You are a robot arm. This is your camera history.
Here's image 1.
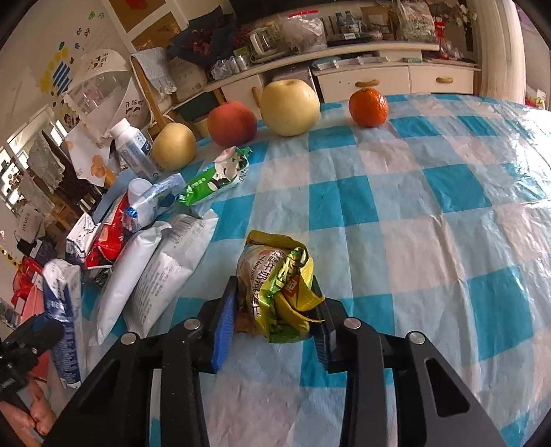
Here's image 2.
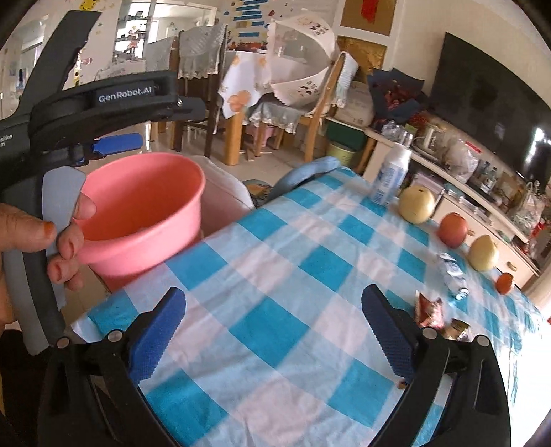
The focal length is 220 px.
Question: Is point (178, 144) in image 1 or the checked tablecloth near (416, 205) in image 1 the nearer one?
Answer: That would be the checked tablecloth near (416, 205) in image 1.

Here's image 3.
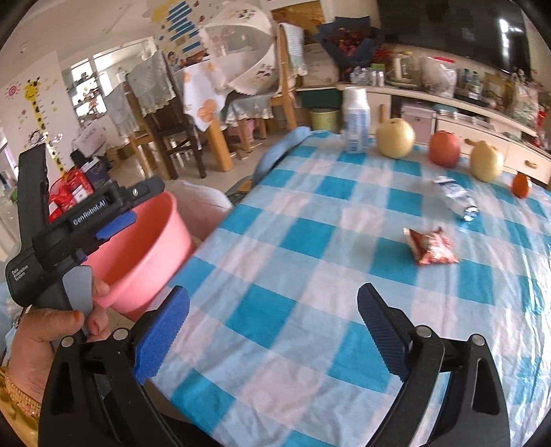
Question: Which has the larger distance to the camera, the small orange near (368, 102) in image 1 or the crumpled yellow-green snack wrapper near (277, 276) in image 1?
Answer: The small orange, by depth.

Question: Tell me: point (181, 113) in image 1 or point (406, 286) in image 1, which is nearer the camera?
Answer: Point (406, 286) in image 1, by the look of it.

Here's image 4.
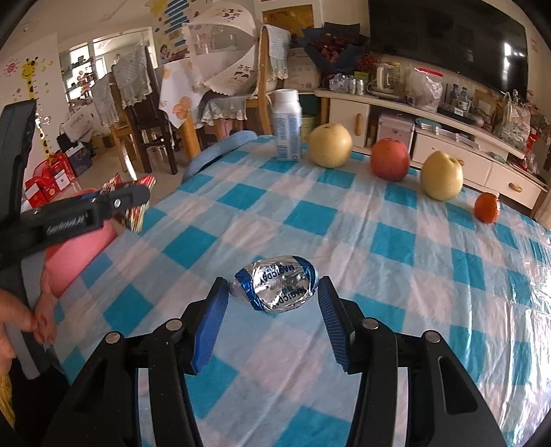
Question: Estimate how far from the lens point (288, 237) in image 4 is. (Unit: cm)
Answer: Somewhere near 25.4 cm.

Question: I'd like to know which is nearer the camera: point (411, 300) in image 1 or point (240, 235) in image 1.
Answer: It's point (411, 300) in image 1.

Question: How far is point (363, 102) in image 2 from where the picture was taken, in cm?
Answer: Around 128.5 cm.

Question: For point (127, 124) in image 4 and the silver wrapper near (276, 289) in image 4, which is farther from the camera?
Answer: The more distant is point (127, 124) in image 4.

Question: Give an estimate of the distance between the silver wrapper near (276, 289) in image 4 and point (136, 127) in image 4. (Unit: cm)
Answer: 171.0 cm or so.

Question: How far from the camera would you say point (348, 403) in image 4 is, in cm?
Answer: Close to 11.6 cm.

